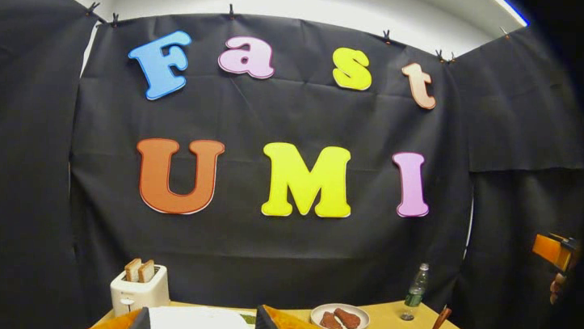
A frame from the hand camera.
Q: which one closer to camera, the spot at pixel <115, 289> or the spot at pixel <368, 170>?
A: Pretty sure it's the spot at pixel <115, 289>.
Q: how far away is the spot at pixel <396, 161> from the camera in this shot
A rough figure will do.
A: 97 centimeters from the camera.
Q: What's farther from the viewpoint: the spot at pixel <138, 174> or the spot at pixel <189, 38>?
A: The spot at pixel <189, 38>, by depth.
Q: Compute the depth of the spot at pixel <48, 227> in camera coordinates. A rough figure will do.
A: I'd estimate 52 centimeters.
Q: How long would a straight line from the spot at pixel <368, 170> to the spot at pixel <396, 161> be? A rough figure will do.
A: Straight line: 13 centimeters.
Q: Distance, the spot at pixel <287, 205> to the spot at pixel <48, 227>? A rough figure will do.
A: Around 82 centimeters, point to point.
